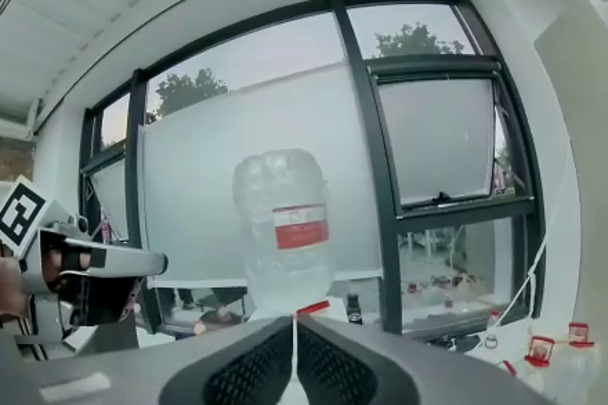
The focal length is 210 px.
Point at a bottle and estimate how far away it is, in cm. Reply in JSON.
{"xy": [279, 190], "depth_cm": 49.7}
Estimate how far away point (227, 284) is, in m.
1.24
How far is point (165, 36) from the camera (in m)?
1.20
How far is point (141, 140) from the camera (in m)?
1.43
